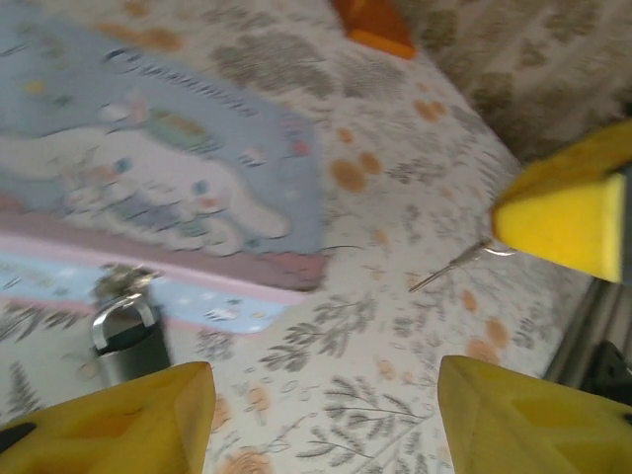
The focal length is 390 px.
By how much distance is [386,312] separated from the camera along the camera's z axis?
0.994 ft

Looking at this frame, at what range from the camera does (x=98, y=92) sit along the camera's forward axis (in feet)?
0.600

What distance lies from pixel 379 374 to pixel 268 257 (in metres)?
0.140

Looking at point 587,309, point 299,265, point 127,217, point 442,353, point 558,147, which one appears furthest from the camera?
point 558,147

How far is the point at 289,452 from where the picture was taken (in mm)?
216

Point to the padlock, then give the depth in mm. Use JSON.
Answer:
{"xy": [123, 341], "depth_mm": 178}

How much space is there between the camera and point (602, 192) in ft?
0.375

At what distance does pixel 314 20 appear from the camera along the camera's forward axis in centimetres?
49.2

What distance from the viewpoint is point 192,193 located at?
18.1 cm

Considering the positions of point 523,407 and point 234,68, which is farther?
point 234,68

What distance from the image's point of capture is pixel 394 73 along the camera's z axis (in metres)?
0.527

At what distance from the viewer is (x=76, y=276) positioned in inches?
6.43

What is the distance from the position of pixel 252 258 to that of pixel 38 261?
0.279 ft

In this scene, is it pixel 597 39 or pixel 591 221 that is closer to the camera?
pixel 591 221

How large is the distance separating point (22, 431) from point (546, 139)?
2.260 feet

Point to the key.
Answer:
[441, 272]

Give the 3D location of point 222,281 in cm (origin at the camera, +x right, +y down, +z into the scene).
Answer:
(-4.2, 1.9, 16.9)

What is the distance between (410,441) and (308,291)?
0.147 meters

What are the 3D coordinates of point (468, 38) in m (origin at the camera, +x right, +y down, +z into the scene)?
(0.243, -0.325, 0.621)
